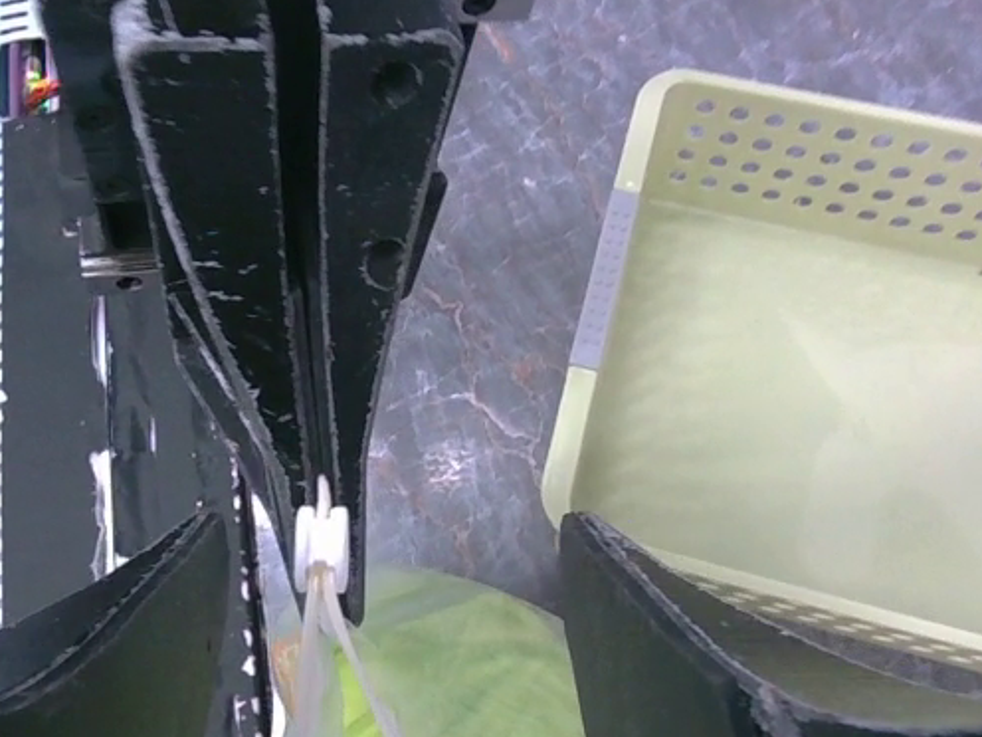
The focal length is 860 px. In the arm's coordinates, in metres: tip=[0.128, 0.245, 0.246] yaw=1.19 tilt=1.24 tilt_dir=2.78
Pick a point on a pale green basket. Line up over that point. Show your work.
Pale green basket: pixel (903, 409)
Going straight down, the gripper lands at: (429, 655)
Offset right in the image ≈ 0.219 m
Offset up in the image ≈ 0.108 m
Image right, in the arm's axes = (cos(yaw), sin(yaw)) = (cos(1.19), sin(1.19)) = (0.372, 0.928)
Image up, in the arm's axes = (-sin(yaw), cos(yaw)) = (-0.928, 0.372)
Move = offset right · image right + offset up · image up = 0.219 · (0.372, 0.928) + 0.108 · (-0.928, 0.372) = (-0.019, 0.243) m
Target = tip + move = (0.128, 0.245) + (-0.019, 0.243) = (0.109, 0.488) m
Distance to move = √((-0.019)² + 0.243²) = 0.244 m
Lined up already (within 0.02 m)? 0.244 ≥ 0.02, so no
